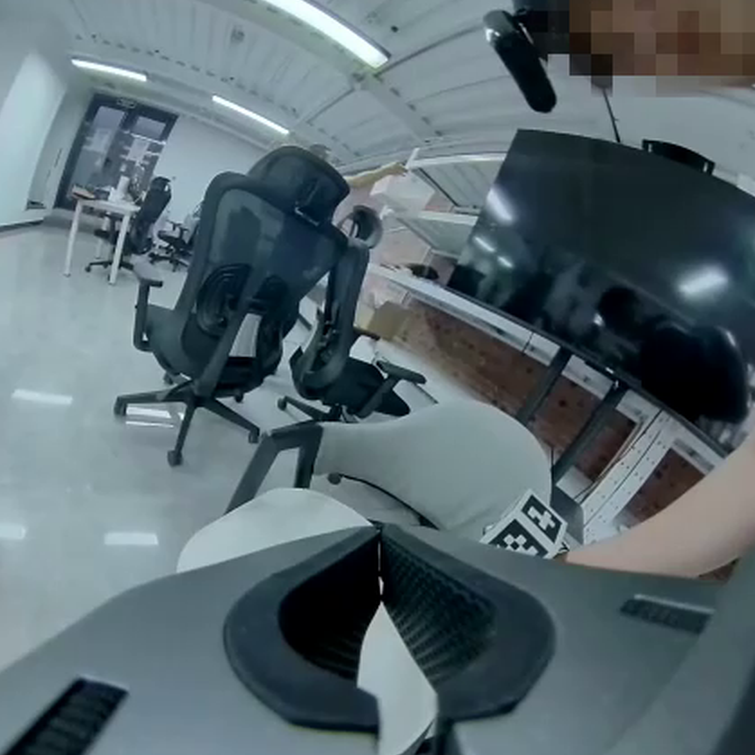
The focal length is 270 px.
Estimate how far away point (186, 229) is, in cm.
304.9
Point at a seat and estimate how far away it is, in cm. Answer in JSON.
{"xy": [267, 242], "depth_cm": 73.5}
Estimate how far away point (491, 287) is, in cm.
84.2
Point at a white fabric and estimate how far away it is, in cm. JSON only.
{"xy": [460, 460], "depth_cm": 52.8}
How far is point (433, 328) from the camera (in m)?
2.208
